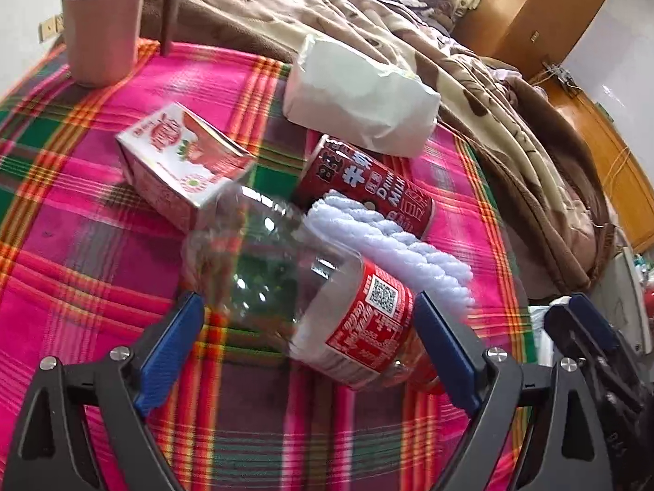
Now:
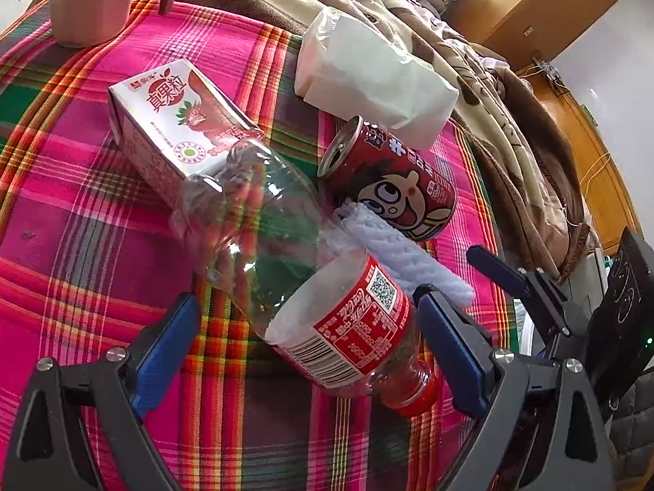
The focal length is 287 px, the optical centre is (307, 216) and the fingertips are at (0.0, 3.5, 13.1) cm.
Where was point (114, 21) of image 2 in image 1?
[124, 63]
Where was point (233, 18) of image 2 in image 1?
[229, 54]
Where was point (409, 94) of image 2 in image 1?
[389, 104]
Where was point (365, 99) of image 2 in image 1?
[344, 113]
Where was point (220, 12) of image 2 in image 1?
[217, 50]
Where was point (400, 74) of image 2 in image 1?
[379, 86]
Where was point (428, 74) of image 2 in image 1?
[408, 83]
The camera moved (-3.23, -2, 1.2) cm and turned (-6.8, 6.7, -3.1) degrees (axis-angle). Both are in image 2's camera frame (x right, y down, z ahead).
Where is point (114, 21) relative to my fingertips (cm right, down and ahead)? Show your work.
Same point in image 1: (124, 63)
Lens distortion: too large to triangulate
Depth by eye: about 14.3 cm
Right of the camera: about -14.8 cm
Down from the camera: about -14.9 cm
From the fingertips = (right, down, depth) - fingertips = (-14.8, -14.9, 14.3) - (0.0, 3.5, 13.1) = (-14.8, -18.4, 1.2) cm
Between the fingers? no
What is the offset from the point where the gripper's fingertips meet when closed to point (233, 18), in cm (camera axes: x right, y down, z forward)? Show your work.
Same point in image 1: (229, 54)
Lens distortion: too large to triangulate
Depth by eye: about 21.6 cm
Right of the camera: about -6.9 cm
Down from the camera: about -18.5 cm
From the fingertips = (right, down, depth) - fingertips = (-6.9, -18.5, 21.6) - (0.0, 3.5, 13.1) = (-6.9, -22.0, 8.5) cm
Between the fingers? no
